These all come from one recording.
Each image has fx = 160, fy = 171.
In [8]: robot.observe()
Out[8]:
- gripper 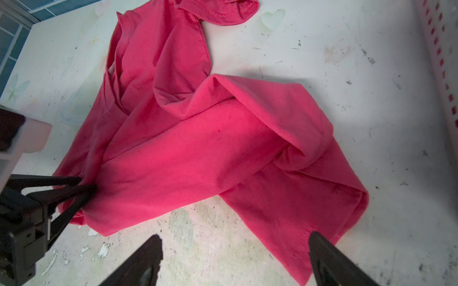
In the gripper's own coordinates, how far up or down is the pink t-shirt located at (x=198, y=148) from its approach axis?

Up by 0.2 inches

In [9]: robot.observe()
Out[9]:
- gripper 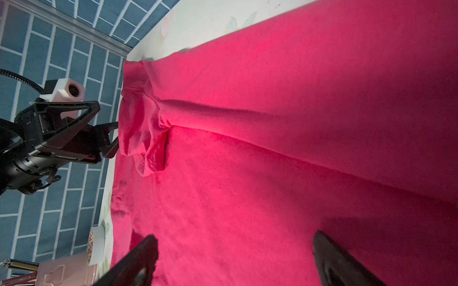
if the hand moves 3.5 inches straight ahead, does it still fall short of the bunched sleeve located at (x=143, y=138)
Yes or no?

Yes

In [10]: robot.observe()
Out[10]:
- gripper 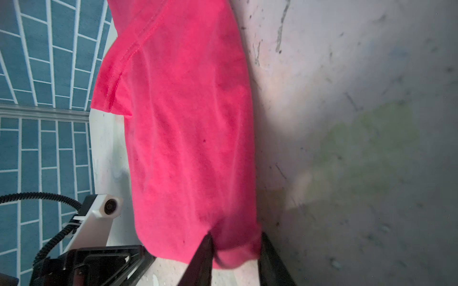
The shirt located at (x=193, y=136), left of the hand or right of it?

Left

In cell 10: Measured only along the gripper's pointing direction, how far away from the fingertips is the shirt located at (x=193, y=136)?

1.6 inches

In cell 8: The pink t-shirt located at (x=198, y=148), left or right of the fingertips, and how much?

Left by 1.4 inches

